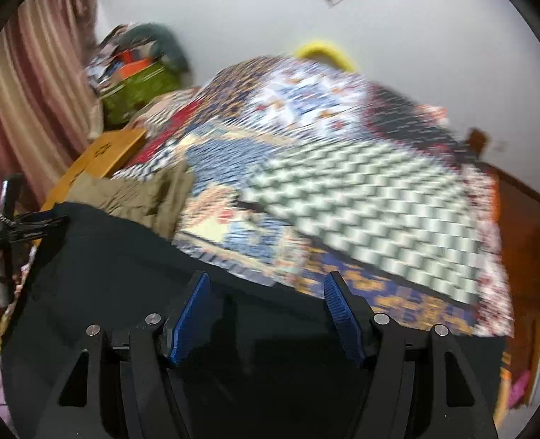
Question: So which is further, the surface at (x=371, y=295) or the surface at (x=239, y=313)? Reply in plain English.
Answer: Looks like the surface at (x=371, y=295).

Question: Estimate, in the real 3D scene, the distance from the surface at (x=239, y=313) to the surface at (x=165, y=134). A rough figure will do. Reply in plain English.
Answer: About 44 centimeters apart.

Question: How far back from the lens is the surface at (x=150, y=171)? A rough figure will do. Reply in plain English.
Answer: Somewhere near 33 centimeters.

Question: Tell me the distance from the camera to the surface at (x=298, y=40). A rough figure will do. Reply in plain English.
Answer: Roughly 89 centimeters from the viewpoint.

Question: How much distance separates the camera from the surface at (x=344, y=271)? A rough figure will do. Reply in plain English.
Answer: The camera is 17 centimeters from the surface at (x=344, y=271).

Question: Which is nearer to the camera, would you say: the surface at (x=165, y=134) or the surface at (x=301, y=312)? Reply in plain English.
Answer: It's the surface at (x=301, y=312).

